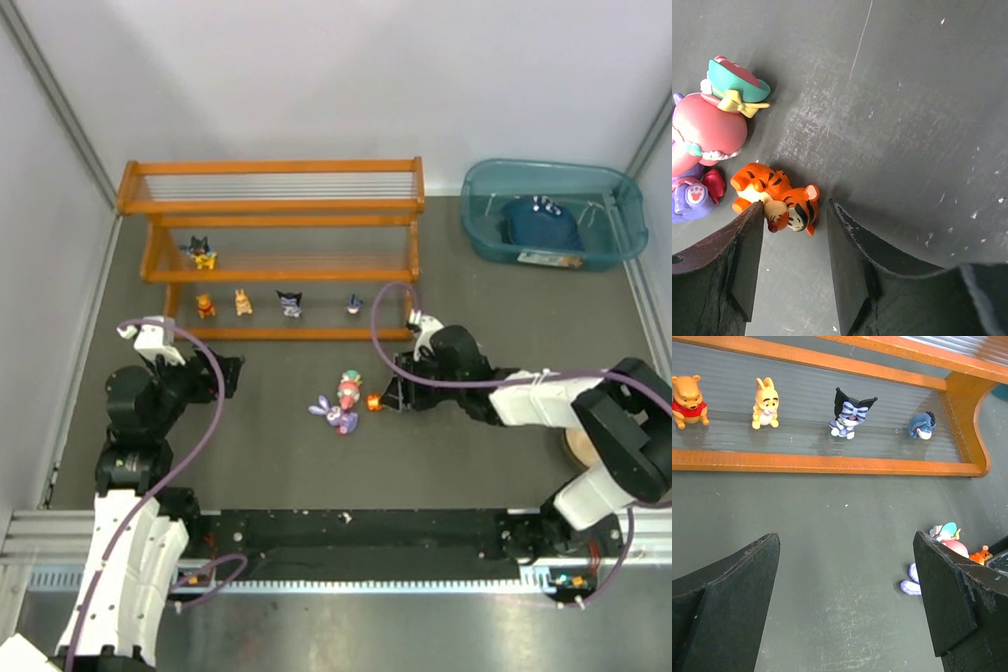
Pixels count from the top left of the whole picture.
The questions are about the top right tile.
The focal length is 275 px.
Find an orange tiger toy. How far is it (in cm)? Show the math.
Location: (778, 197)
Opposite edges: (731, 180), (815, 218)
Size in the image = √((815 - 731)² + (218 - 180)²) = 92 px
Real size ≈ 4.9 cm
Distance = focal length · real size / size in the image = 275 · 4.9 / 92 = 14.6 cm
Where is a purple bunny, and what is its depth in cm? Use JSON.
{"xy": [684, 199], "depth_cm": 17.3}
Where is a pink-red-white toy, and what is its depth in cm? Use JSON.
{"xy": [712, 129], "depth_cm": 14.6}
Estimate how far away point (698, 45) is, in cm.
19.3
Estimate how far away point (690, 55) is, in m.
0.20
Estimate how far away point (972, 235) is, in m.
0.12
